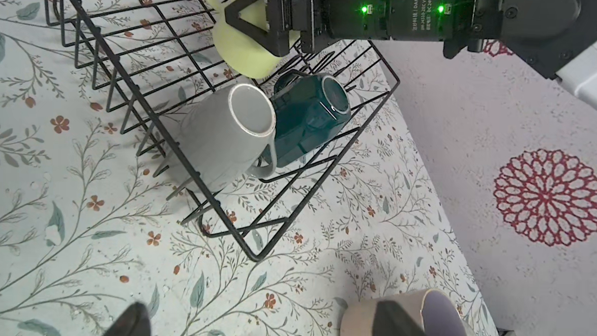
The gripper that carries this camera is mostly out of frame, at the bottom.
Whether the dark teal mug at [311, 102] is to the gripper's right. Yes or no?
Yes
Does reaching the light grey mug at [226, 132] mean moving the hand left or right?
Left
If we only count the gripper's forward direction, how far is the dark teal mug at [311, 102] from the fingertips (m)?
Approx. 0.287 m
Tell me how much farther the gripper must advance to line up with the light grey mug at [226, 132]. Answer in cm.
Approx. 20.2 cm
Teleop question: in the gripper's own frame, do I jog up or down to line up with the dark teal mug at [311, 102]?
Down
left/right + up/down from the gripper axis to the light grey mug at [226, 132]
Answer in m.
Left by 0.032 m, down by 0.050 m
